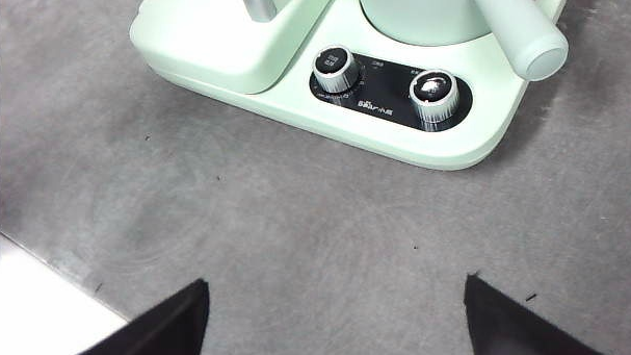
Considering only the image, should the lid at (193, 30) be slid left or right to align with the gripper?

right

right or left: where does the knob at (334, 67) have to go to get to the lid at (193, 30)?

left

